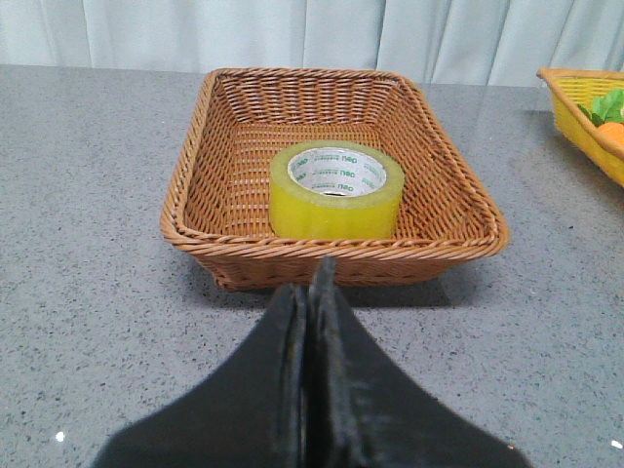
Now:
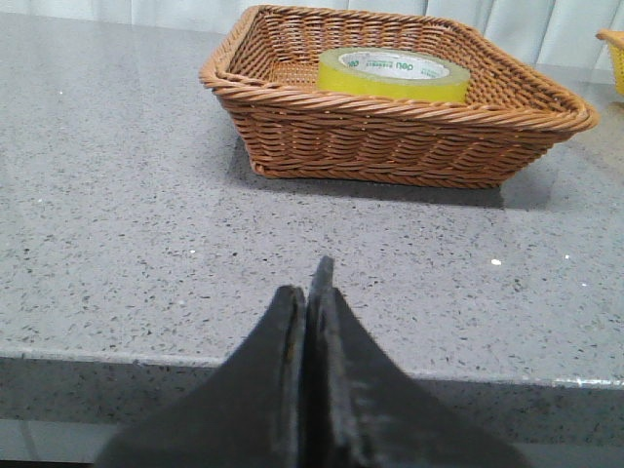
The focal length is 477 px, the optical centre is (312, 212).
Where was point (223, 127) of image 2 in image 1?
hidden
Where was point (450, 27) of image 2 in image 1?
[398, 83]
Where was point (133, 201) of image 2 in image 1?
[109, 339]
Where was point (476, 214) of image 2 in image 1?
[409, 318]
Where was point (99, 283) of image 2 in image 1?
[88, 446]
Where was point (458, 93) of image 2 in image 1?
[393, 204]
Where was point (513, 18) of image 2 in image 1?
[463, 45]
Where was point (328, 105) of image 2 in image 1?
[274, 256]
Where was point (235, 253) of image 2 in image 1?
hidden
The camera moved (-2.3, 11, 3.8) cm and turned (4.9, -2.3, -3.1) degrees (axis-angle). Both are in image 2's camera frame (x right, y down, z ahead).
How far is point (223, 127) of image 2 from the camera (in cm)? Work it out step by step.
Same point in image 1: hidden, so can't triangulate
Depth ≈ 39.2 cm
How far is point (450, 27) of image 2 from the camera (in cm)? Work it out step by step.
Same point in image 1: (398, 83)
Lens distortion: small
Without the rotation = (398, 83) rotated by (-4.9, 2.3, 3.1) degrees = (422, 130)
Shift in y = 130 − 27 = 103 px
Pixels from centre = 130 − 212 = -82 px
Depth = (focal length × move down − pixels from centre × move ahead) / shift = (477 × 11 − (-82) × 3.8) / 103 = (5247 − (-311.6)) / 103 = 5558.6 / 103 = 54.0 cm
